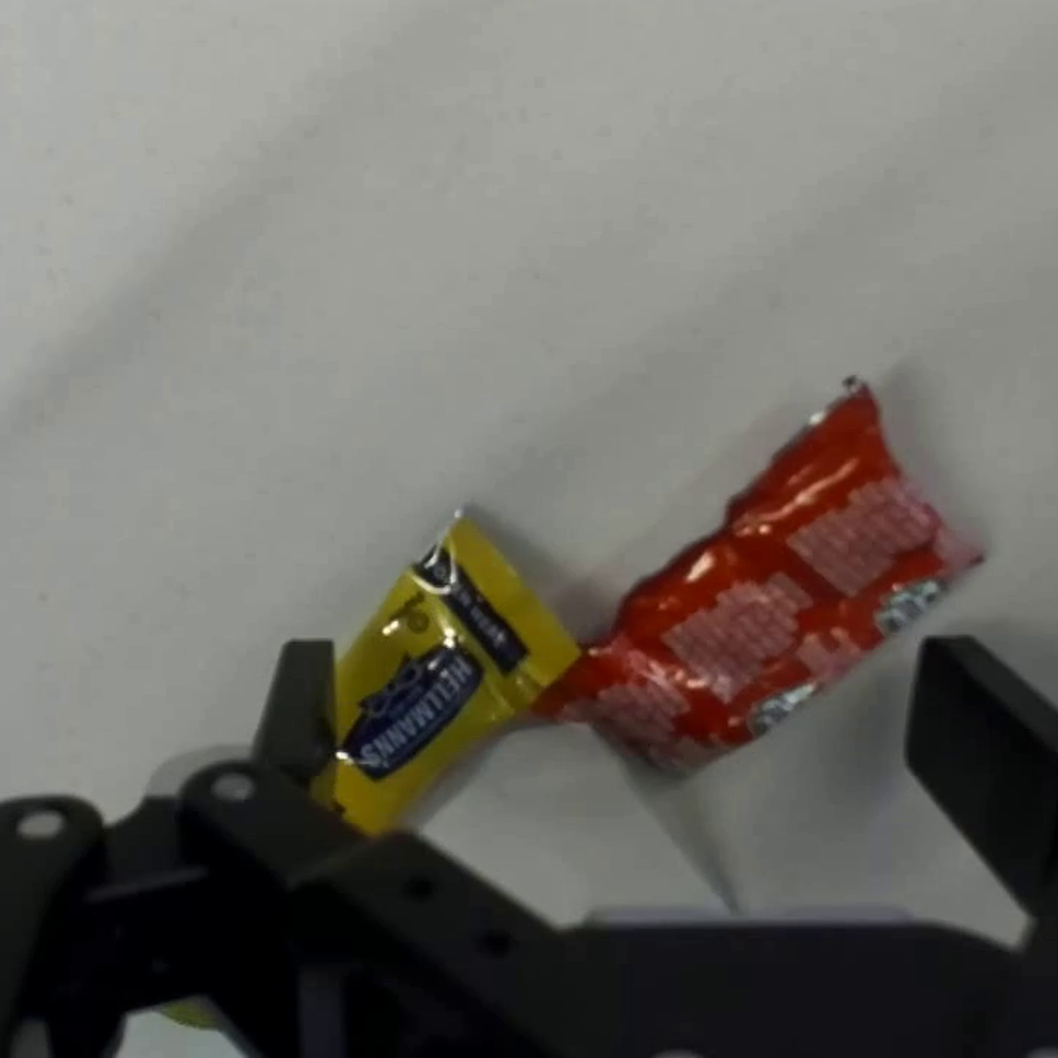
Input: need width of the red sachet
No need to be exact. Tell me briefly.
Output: The red sachet has a width of 29 mm.
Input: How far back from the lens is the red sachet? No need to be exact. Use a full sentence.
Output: The camera sees the red sachet at a depth of 151 mm.
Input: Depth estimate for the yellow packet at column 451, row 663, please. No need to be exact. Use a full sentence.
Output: The depth at the yellow packet at column 451, row 663 is 163 mm.
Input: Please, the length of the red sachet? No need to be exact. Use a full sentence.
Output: In real life, the red sachet is about 56 mm long.
